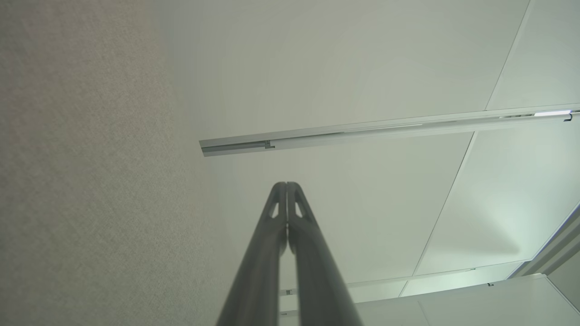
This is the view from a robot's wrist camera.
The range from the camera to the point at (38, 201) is 4.7 inches.
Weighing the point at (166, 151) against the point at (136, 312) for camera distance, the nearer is the point at (136, 312).
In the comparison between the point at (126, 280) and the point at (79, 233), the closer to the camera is the point at (79, 233).
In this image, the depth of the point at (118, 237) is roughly 6.9 inches.
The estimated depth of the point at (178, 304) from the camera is 9.9 inches.
